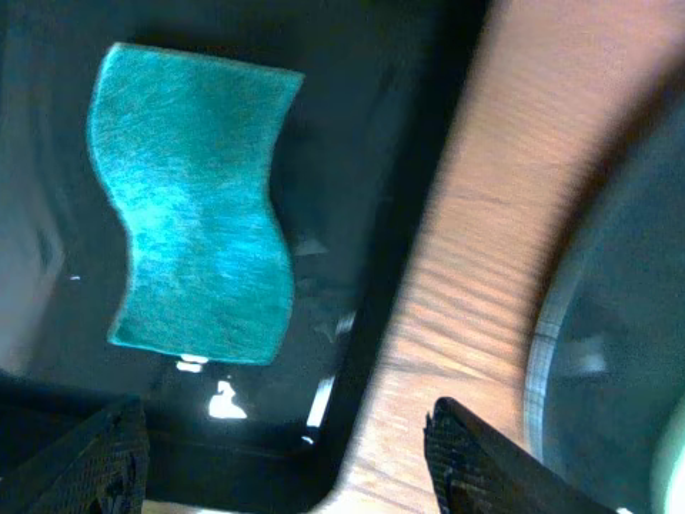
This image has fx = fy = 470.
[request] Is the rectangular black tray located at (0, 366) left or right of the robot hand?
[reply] For the rectangular black tray located at (0, 366), it's left.
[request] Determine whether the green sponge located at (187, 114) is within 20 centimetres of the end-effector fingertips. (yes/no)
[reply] yes
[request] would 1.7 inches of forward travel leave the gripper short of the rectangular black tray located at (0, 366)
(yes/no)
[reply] yes
